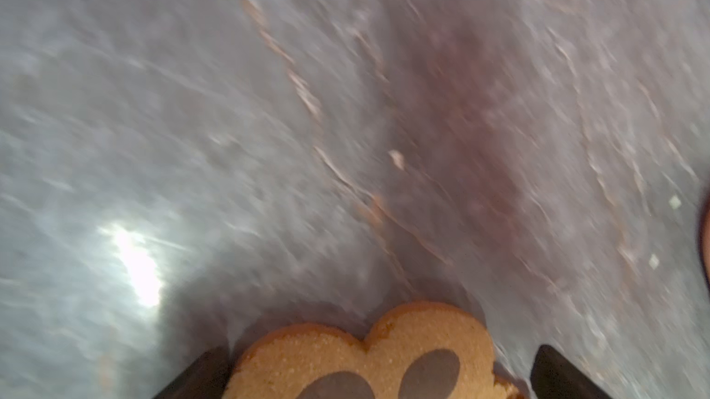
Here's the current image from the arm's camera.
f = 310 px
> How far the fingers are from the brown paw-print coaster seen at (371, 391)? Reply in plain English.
From the fingertips, the distance to the brown paw-print coaster seen at (371, 391) comes to 1.8 cm.
